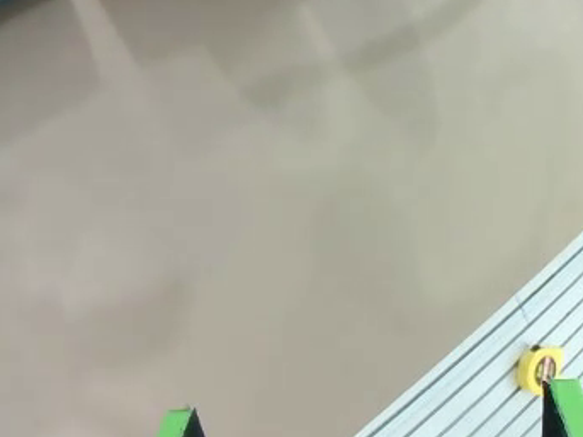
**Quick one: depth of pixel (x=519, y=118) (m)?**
The camera sees pixel (x=519, y=118) at a depth of 0.517 meters.

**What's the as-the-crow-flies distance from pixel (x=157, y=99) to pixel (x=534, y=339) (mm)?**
Straight-line distance, pixel (x=157, y=99) to pixel (x=534, y=339): 552 millimeters.

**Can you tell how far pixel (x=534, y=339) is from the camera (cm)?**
From the lens, pixel (x=534, y=339) is about 71.2 centimeters away.

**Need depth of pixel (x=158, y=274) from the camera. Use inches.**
Pixel (x=158, y=274) appears at a camera distance of 15.4 inches.

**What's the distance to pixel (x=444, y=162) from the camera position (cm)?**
From where the picture was taken, pixel (x=444, y=162) is about 48.2 centimeters away.

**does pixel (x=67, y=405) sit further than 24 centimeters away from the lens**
Yes

